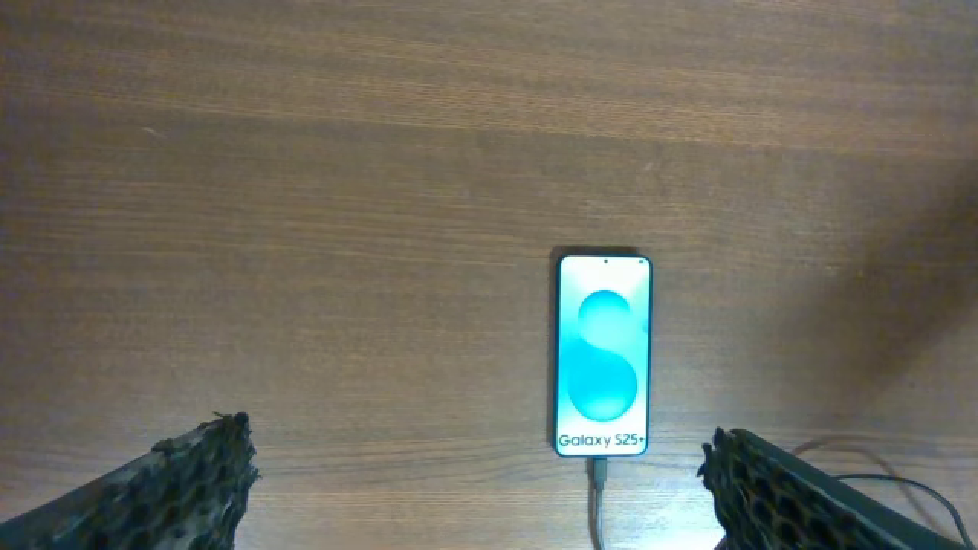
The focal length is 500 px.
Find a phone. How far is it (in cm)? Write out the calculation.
Pixel: (602, 379)
Edges: (601, 456), (604, 255)
Span in the image = √((604 - 601)² + (456 - 255)²) = 201 px
Physical span ≈ 15.9 cm
Depth = focal length × physical span / span in the image = 500 × 15.9 / 201 = 39.6 cm
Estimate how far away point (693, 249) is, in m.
0.409
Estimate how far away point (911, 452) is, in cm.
43.0
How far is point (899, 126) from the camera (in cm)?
43.2
